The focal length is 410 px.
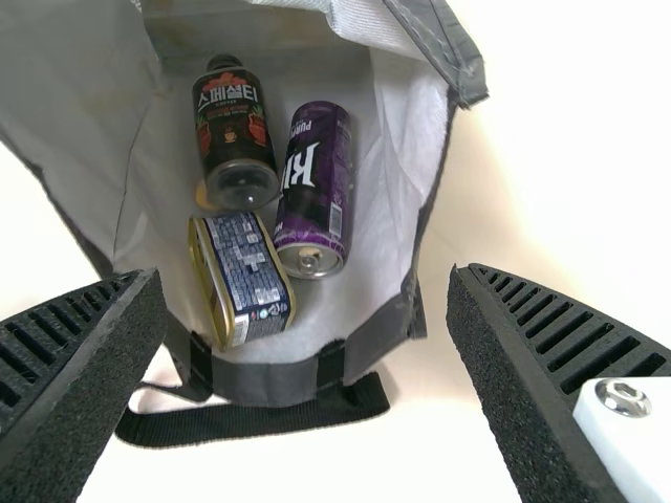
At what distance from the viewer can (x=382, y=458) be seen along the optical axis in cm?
26.9

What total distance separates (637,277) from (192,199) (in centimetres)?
36.6

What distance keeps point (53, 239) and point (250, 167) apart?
20.0 centimetres

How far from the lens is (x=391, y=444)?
273 millimetres

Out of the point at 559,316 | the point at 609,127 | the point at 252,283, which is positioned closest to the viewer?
the point at 559,316

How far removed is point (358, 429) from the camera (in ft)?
0.915

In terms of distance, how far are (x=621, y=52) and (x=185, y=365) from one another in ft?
1.389

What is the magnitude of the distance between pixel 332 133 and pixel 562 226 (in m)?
0.213

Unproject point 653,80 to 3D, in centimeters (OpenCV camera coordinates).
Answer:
(26.2, -14.1, 33.7)

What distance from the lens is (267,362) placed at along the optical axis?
302 mm

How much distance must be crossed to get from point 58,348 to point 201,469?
233 mm

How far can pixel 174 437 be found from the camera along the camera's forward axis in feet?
0.913

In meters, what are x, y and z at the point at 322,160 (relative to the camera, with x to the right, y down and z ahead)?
(-0.011, -0.072, 0.330)

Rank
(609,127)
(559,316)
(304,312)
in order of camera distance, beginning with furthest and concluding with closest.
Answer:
(609,127) > (304,312) > (559,316)

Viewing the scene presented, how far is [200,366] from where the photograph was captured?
0.882 ft

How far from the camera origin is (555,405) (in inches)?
2.53

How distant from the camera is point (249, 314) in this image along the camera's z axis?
0.883 feet

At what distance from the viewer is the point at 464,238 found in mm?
352

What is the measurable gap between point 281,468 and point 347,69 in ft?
1.232

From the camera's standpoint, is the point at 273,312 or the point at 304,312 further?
the point at 304,312

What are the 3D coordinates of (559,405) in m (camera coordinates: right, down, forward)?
(0.035, 0.024, 0.064)

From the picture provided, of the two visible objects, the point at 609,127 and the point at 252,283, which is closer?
the point at 252,283

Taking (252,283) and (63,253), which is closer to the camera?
(252,283)
